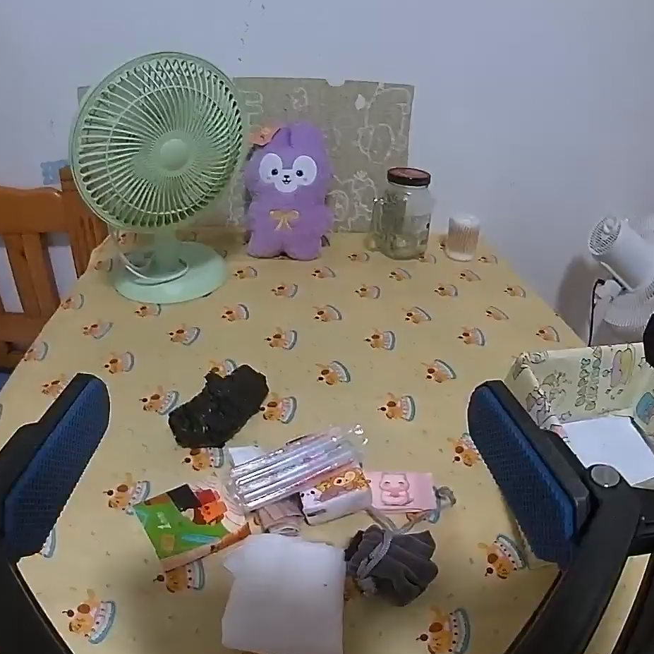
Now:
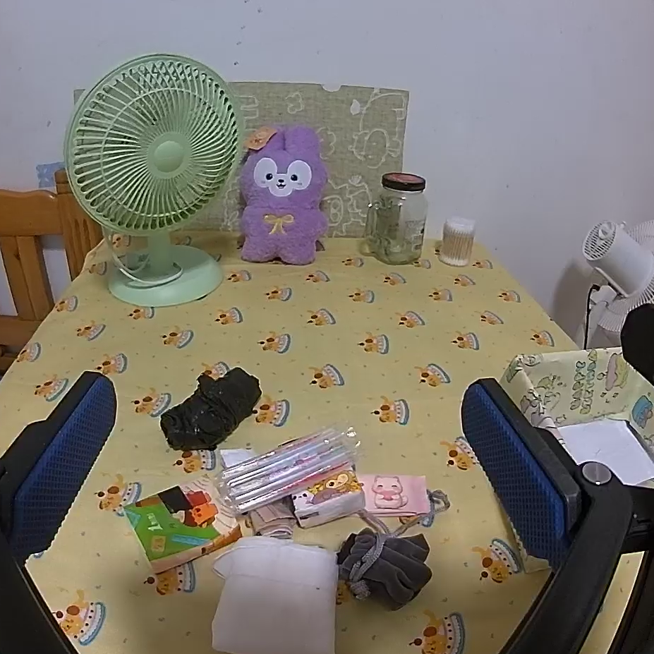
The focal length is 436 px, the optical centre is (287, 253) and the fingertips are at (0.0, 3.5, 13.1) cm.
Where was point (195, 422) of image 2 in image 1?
[203, 420]
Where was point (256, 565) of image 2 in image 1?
[264, 562]
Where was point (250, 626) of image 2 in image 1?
[259, 623]
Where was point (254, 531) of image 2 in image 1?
[262, 529]
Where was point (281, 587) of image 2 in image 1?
[289, 584]
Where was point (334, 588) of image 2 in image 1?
[342, 585]
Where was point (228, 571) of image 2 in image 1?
[237, 568]
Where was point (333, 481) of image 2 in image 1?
[340, 478]
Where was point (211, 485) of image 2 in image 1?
[219, 483]
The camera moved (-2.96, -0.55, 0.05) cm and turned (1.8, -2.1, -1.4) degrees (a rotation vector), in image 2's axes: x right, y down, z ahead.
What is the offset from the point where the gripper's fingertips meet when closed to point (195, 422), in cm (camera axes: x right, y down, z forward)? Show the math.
Same point in image 1: (203, 420)
Lens distortion: too large to triangulate
Estimated depth ≈ 34.3 cm
Right of the camera ≈ -7.8 cm
Down from the camera ≈ 14.3 cm
From the fingertips = (right, down, depth) - fingertips = (-7.8, 14.3, 34.3) - (0.0, 3.5, 13.1) = (-7.8, 10.8, 21.2) cm
Between the fingers? no
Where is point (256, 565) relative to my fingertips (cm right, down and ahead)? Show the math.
Same point in image 1: (264, 562)
Lens distortion: too large to triangulate
Estimated depth ≈ 22.1 cm
Right of the camera ≈ -2.0 cm
Down from the camera ≈ 19.5 cm
From the fingertips = (right, down, depth) - fingertips = (-2.0, 19.5, 22.1) - (0.0, 3.5, 13.1) = (-2.0, 16.0, 9.0) cm
Between the fingers? no
